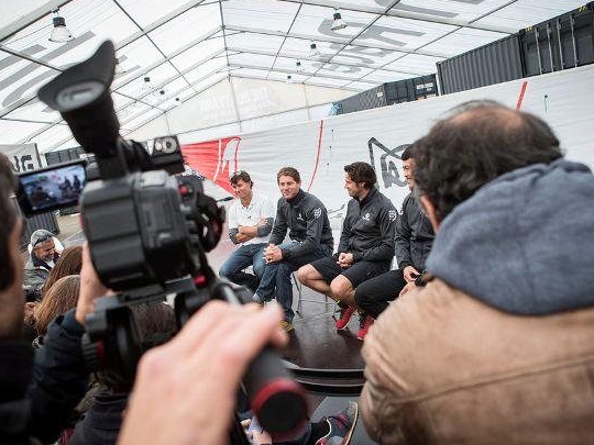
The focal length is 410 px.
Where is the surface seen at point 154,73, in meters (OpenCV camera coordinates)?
(-5.25, -5.51, 15.02)

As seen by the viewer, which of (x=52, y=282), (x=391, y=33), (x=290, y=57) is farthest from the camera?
(x=290, y=57)

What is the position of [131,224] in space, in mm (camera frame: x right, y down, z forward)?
(-297, 4, 731)

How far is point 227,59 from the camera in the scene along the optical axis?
19.0 m

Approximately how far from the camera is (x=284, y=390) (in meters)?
0.47

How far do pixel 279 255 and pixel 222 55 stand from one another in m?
15.9

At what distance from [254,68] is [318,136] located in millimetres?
16986

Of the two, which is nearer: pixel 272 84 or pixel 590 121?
pixel 590 121

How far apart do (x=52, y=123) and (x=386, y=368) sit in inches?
615

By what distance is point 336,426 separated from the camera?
7.40ft

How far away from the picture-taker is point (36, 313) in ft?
6.12

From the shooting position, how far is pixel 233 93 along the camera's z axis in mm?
23913

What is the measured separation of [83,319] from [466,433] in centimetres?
99

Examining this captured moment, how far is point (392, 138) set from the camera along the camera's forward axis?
4906mm

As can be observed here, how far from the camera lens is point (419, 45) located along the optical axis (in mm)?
12876

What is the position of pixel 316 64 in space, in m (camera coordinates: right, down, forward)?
(0.82, -6.85, 17.92)

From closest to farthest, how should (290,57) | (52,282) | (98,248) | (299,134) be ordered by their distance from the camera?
1. (98,248)
2. (52,282)
3. (299,134)
4. (290,57)

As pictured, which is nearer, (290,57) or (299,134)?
(299,134)

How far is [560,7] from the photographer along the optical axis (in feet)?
30.5

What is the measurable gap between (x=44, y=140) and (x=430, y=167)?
17195 millimetres

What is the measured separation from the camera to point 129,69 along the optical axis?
13.0 m

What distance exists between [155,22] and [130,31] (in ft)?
2.27

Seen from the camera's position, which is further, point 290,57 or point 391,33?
point 290,57
